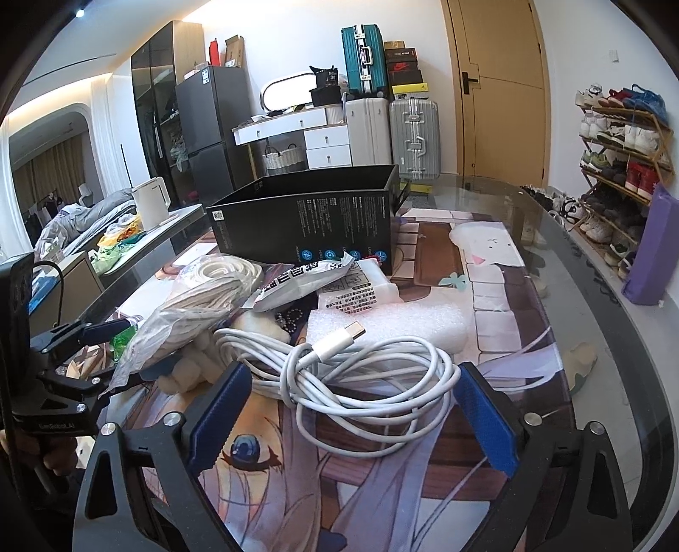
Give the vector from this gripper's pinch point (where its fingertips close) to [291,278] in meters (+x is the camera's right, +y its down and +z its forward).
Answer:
(-0.040, -0.046, 0.034)

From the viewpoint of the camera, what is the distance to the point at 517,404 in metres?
0.114

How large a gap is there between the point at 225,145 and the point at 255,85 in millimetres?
743

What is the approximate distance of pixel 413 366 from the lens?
0.389 feet

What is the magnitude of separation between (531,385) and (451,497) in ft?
0.266

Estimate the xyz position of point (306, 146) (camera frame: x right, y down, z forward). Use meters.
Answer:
(-0.362, -1.149, 1.772)

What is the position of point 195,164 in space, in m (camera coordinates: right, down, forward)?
(-1.519, -1.260, 1.957)

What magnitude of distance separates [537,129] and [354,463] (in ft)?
8.865

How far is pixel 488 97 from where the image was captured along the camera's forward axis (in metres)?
1.526

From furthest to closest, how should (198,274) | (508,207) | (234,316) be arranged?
(508,207)
(198,274)
(234,316)

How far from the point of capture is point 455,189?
0.450 metres

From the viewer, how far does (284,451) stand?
109 millimetres

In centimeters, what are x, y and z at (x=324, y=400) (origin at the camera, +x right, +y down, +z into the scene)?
(-1.1, 4.2, 9.7)

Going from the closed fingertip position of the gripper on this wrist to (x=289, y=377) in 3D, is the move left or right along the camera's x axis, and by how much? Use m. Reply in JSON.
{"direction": "left", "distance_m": 0.028}

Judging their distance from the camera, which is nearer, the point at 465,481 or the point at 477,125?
the point at 465,481

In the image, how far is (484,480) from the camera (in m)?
0.085

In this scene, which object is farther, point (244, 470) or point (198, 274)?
point (198, 274)

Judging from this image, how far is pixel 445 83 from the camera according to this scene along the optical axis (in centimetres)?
155.4

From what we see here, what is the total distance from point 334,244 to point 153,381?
181mm

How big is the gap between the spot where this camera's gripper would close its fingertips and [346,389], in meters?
0.014

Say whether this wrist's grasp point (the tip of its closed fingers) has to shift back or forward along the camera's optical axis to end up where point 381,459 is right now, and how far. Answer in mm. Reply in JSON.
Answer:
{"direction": "back", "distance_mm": 26}

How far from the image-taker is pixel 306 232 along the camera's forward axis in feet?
0.676

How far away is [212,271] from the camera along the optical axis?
225mm

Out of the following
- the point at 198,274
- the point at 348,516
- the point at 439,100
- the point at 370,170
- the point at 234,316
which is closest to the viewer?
the point at 348,516

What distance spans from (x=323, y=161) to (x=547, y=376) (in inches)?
80.78

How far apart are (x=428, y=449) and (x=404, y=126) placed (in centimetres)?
190.1
